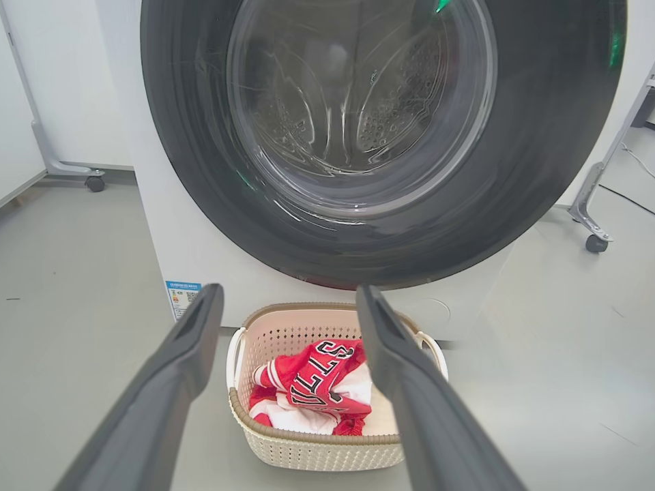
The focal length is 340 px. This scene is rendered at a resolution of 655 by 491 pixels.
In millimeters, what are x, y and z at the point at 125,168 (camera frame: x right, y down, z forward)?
(-704, -269, 1109)

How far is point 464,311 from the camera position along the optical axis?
617mm

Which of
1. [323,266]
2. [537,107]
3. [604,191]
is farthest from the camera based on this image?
[604,191]

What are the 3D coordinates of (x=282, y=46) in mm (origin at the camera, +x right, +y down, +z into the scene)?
(-55, -247, 407)

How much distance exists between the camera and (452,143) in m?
0.43

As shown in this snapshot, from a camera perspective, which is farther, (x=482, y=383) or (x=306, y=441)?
(x=482, y=383)

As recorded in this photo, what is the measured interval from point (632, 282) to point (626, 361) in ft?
1.11

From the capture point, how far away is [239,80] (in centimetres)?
41.2

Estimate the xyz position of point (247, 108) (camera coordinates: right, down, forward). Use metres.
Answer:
(-0.106, -0.182, 0.437)

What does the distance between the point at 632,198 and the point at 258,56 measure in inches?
66.92

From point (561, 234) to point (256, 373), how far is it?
1082mm

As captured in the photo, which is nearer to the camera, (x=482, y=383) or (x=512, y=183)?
(x=512, y=183)

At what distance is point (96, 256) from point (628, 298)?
53.47 inches

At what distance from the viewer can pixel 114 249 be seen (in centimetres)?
85.1

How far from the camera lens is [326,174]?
50.3 centimetres

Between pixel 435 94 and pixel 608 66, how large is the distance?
181mm

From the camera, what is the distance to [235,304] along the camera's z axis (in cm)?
60.1

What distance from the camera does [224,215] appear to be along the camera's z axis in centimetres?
45.6

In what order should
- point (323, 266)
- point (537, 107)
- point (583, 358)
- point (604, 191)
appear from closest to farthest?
point (537, 107)
point (323, 266)
point (583, 358)
point (604, 191)

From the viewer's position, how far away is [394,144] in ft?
1.56

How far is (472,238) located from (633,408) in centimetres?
52.8

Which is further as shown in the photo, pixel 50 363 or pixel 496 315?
pixel 496 315

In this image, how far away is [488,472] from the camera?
5.6 centimetres
